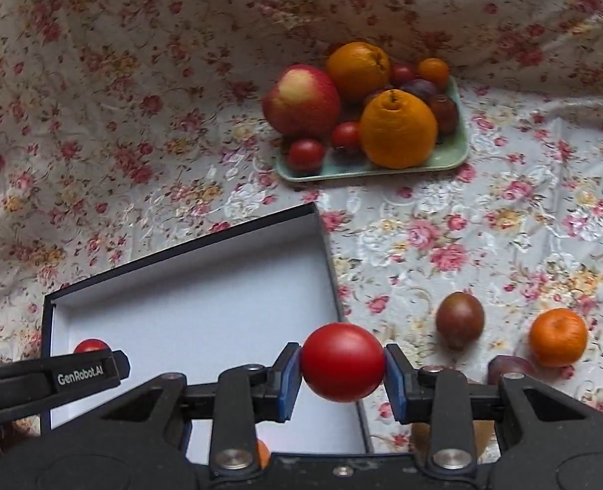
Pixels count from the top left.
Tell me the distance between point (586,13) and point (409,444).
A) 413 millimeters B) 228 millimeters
A

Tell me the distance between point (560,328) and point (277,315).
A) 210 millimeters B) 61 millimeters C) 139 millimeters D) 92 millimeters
A

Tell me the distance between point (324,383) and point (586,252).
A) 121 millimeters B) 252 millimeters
B

